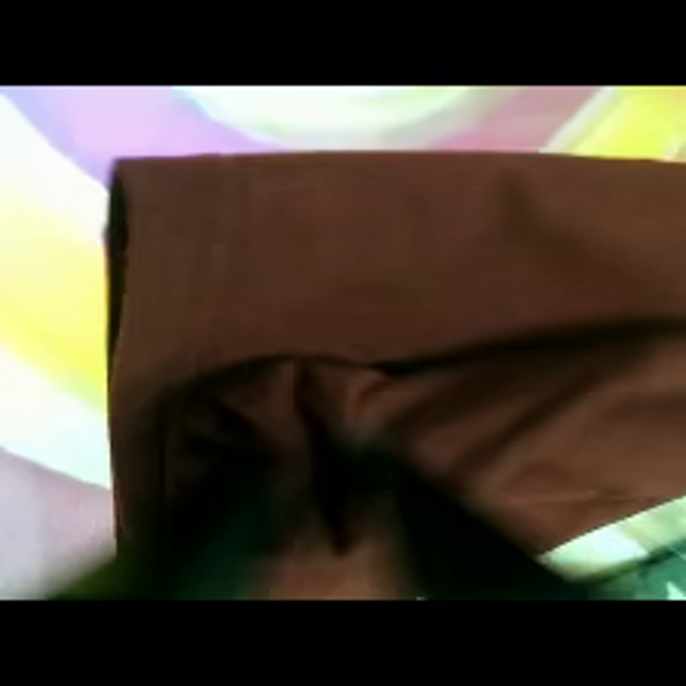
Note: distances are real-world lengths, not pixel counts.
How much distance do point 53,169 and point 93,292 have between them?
0.030m

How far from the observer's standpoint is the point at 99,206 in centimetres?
15.9

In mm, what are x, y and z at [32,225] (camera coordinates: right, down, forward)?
(-61, -28, 157)

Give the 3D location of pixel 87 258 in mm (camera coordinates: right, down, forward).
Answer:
(-52, -22, 166)

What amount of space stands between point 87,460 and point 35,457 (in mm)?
14

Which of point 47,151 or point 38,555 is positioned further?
point 38,555

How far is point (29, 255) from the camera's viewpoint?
16.0cm

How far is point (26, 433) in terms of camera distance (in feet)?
0.611

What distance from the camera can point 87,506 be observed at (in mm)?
209

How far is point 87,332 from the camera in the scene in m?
0.176

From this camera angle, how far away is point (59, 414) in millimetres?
187

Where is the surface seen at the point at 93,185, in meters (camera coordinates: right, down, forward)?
(-0.048, -0.036, 0.157)

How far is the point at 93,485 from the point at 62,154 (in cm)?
9.6

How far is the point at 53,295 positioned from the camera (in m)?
0.167

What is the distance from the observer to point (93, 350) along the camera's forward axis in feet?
0.590

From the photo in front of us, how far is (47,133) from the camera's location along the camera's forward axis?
5.80 inches

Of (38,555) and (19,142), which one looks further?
(38,555)

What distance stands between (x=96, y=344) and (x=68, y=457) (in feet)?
0.122
